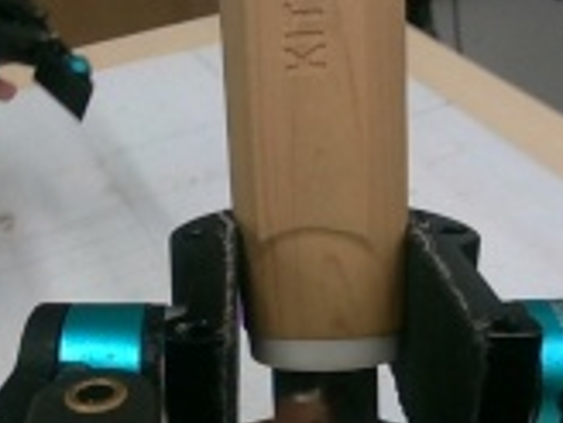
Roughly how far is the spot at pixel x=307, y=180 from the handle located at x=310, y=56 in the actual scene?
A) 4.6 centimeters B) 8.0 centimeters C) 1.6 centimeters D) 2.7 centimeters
C
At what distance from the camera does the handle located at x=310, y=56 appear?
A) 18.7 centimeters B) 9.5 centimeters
B
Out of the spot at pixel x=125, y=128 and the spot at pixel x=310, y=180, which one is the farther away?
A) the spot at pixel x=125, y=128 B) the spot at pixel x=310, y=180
A
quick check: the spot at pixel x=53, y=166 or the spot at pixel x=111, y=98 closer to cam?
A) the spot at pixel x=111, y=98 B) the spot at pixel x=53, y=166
B
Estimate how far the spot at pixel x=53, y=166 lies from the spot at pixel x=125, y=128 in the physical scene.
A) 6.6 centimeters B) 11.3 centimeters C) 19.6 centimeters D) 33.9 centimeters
A
